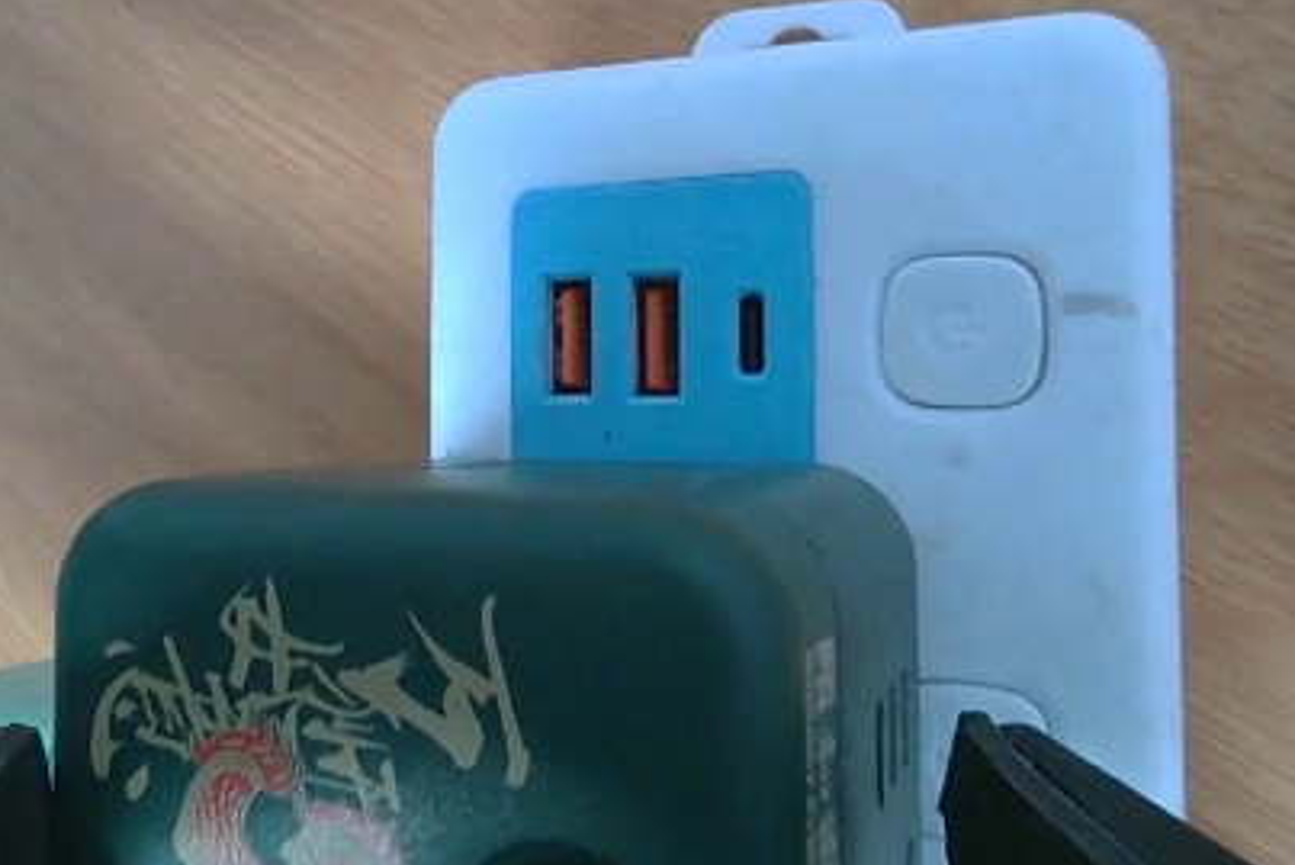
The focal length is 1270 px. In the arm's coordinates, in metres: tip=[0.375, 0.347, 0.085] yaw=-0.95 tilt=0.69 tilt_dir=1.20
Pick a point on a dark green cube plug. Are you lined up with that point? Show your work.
Dark green cube plug: at (470, 680)
Spot straight below the gripper: (496, 792)
Gap right in the picture ~ 0.007 m (measured in the arm's xy plane; from this camera angle, the point appears left of the landing spot)
Gap up in the picture ~ 0.011 m
Picture right, in the arm's axes = (cos(yaw), sin(yaw)) = (cos(-0.95), sin(-0.95)) = (0.582, -0.813)
Picture up, in the arm's axes = (-sin(yaw), cos(yaw)) = (0.813, 0.582)
Move = gap right * picture right + gap up * picture up = 0.007 * (0.582, -0.813) + 0.011 * (0.813, 0.582) = (0.013, 0.001) m
Target = tip + move = (0.375, 0.347) + (0.013, 0.001) = (0.388, 0.348) m
Distance to move = sqrt(0.013**2 + 0.001**2) = 0.013 m
Lined up (within 0.02 m)? 0.013 < 0.02, so yes
